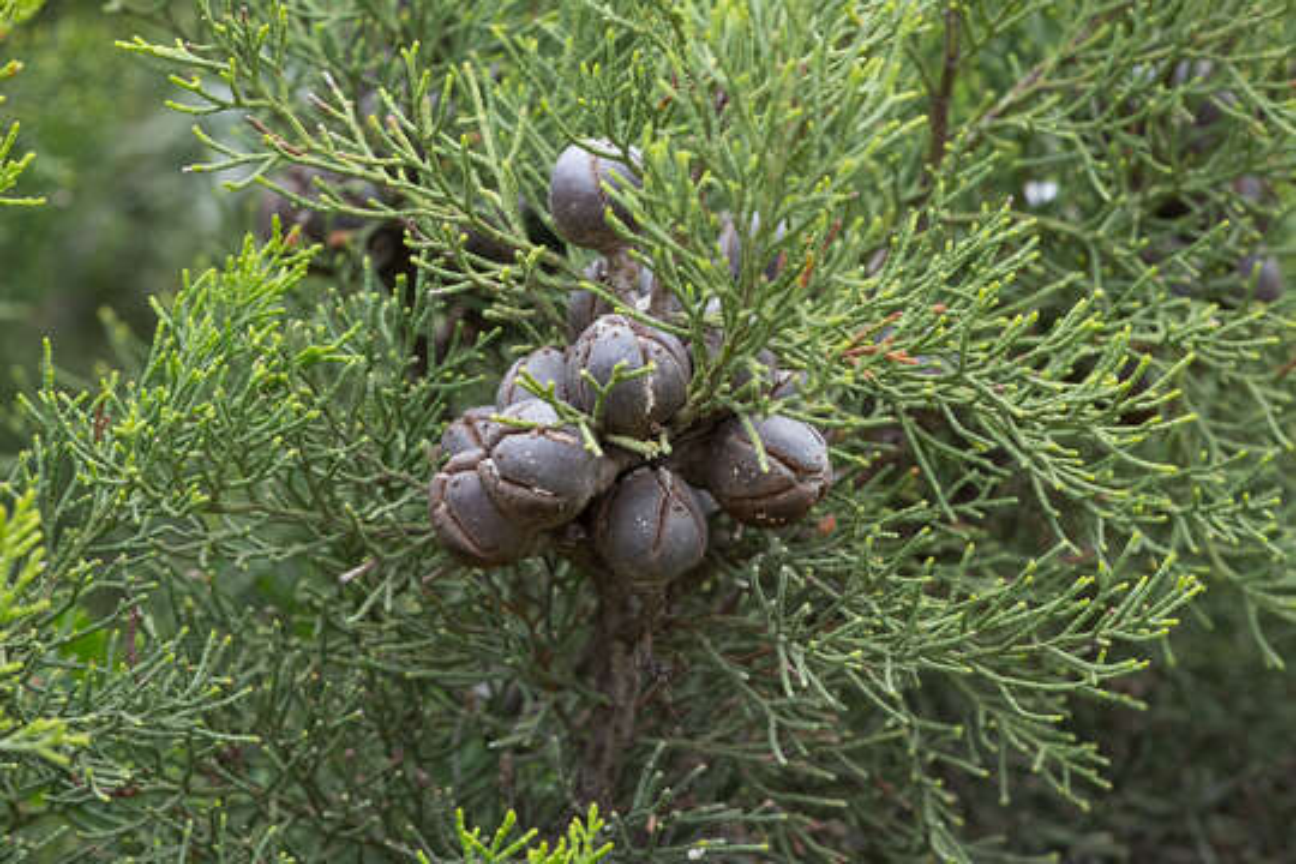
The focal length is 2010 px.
The distance of the cone cluster on branch located at 618,426 from the small unripe cone located at 543,471 is about 2 centimeters.
The small unripe cone located at 543,471 has a depth from the camera of 39 centimeters.
The camera's distance to the gray-brown cone located at 637,392 comes out to 39 centimeters.
The cone cluster on branch sits 39 centimeters from the camera.
Of the two, the spot at pixel 145,726 and the spot at pixel 1206,392, the one nearest the camera is the spot at pixel 145,726.
The z-distance from the camera to the spot at pixel 800,603 is 45 centimeters.
Seen from the camera, the spot at pixel 1201,234 lies at a depth of 52 centimeters.
